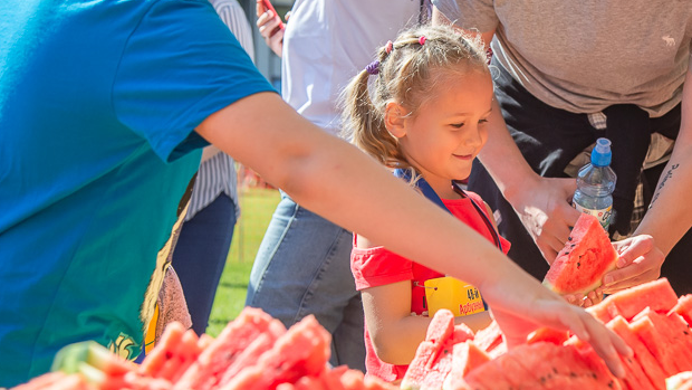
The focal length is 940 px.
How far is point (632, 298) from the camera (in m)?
2.18
